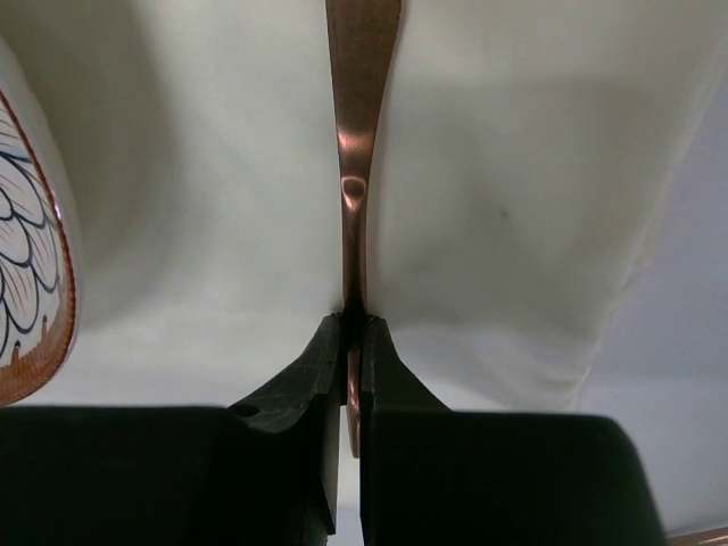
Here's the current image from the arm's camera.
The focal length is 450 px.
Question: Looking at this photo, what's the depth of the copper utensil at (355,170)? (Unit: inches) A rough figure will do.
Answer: 5 inches

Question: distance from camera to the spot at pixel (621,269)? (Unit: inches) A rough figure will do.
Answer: 5 inches

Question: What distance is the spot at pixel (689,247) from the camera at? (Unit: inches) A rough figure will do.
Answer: 5 inches

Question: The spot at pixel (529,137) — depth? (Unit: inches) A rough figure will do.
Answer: 4 inches

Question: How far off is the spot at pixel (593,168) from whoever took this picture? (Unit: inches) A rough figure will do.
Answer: 4 inches

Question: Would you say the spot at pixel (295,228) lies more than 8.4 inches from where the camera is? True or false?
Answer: false

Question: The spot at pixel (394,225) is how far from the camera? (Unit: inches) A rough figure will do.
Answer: 5 inches

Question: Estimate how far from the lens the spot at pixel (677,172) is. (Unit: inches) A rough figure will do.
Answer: 4 inches

